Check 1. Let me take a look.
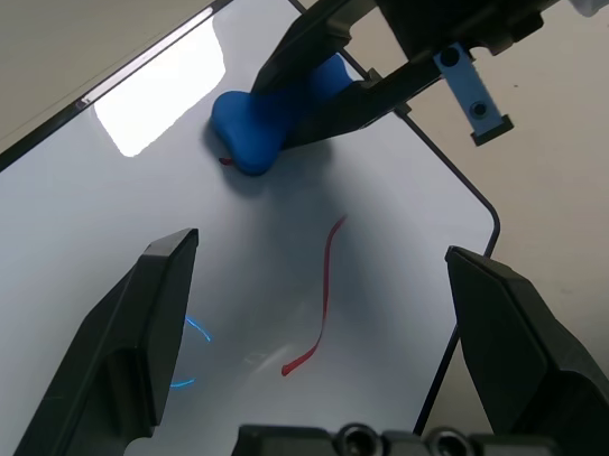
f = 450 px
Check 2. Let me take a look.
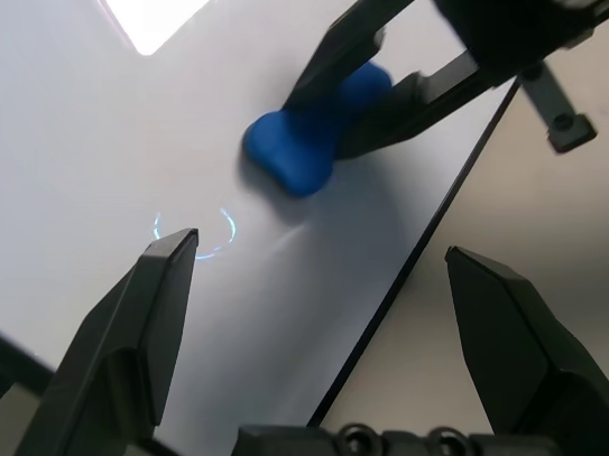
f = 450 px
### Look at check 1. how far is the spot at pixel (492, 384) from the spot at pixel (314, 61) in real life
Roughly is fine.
Roughly 16 centimeters in a straight line.

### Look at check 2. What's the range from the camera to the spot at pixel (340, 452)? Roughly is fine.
6 centimeters.

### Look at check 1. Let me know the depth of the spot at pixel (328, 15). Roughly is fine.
That's 18 centimeters.

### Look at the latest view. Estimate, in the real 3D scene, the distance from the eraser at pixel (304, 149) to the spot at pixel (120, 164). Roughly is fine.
Roughly 9 centimeters in a straight line.

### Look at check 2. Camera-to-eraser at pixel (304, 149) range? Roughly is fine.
Depth: 22 centimeters.

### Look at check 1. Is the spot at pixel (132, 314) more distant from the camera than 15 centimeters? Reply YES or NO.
NO

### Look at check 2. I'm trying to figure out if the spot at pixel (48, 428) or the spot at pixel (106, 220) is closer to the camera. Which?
It's the spot at pixel (48, 428).

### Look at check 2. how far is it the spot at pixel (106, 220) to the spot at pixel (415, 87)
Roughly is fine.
~15 centimeters

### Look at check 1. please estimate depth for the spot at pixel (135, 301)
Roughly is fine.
That's 8 centimeters.

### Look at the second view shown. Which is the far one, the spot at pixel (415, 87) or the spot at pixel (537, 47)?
It's the spot at pixel (415, 87).

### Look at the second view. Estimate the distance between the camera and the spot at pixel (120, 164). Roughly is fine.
Somewhere near 19 centimeters.

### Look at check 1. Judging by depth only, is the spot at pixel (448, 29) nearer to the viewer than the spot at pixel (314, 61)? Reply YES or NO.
YES

